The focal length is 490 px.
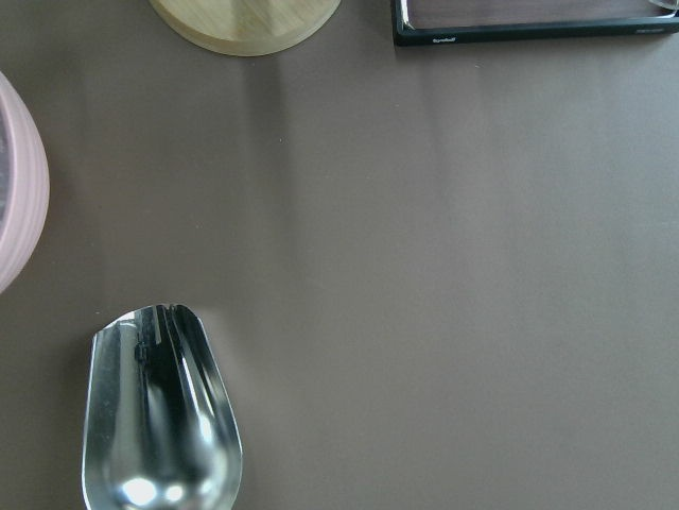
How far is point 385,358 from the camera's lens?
33.9cm

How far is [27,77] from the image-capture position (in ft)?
1.099

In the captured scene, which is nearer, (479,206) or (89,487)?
(89,487)

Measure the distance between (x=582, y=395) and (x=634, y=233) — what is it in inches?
4.73

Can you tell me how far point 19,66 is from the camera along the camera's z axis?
335 millimetres

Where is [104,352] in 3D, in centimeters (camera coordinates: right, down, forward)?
(-14.9, 6.2, 31.0)

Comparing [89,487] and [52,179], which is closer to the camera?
[89,487]

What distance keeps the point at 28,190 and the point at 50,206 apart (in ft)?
0.276

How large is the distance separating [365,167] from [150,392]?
8.03 inches

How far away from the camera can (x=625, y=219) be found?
347mm

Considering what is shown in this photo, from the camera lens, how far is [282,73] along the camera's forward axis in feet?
1.122

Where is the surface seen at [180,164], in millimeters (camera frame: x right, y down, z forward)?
(-110, -61, 337)

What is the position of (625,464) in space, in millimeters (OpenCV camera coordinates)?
(200, 148, 343)

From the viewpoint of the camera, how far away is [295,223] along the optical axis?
1.112ft

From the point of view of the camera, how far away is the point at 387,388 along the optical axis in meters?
0.339

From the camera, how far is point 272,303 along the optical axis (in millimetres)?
337

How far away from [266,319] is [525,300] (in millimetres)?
181

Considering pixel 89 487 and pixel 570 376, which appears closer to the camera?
pixel 89 487

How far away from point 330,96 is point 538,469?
297 mm

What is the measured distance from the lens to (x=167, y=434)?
30.5cm

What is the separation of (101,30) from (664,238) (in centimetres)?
42.1
